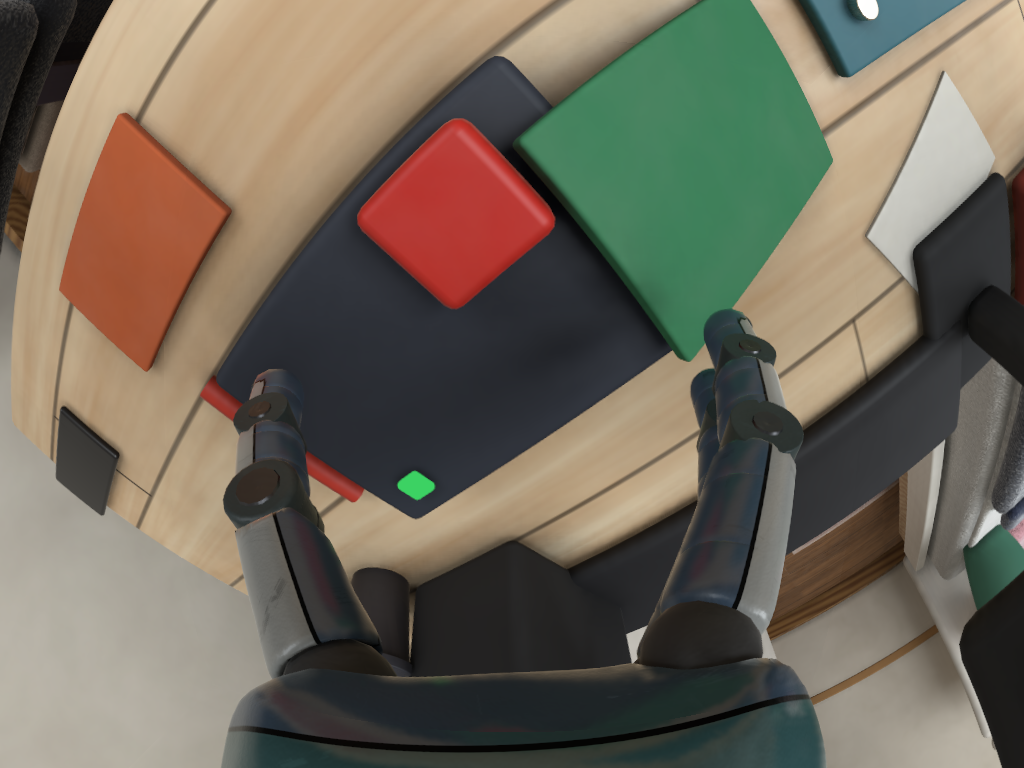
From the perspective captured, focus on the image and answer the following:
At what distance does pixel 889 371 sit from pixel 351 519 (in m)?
0.410

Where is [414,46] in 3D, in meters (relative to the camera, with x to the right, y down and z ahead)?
(-0.039, -0.136, 0.140)

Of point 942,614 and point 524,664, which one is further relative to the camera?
point 942,614

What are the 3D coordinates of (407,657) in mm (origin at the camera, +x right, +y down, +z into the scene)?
(-82, 216, 297)

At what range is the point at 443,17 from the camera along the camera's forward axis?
0.134 metres

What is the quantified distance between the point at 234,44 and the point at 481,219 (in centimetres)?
15.3

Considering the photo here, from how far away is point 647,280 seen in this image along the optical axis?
13.8 centimetres

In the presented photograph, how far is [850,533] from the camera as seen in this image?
70.69 inches

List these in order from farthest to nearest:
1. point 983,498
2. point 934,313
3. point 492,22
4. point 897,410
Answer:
1. point 983,498
2. point 897,410
3. point 934,313
4. point 492,22

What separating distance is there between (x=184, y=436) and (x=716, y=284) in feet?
1.092

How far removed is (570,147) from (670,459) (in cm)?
22.3

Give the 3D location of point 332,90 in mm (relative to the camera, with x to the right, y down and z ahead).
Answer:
(-75, -123, 147)

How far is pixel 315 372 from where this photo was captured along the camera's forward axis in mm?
170

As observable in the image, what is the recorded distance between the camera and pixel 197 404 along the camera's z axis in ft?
0.780

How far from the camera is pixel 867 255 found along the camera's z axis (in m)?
0.197

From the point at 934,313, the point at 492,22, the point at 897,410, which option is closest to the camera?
the point at 492,22

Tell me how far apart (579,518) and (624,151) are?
256 mm

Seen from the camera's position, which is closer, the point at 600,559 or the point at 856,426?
the point at 856,426

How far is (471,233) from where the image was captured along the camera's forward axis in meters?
0.122

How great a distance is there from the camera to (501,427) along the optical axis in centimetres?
19.1

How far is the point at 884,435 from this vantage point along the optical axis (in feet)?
0.863

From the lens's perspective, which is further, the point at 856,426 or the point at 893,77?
the point at 856,426

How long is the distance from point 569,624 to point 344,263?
0.945 feet
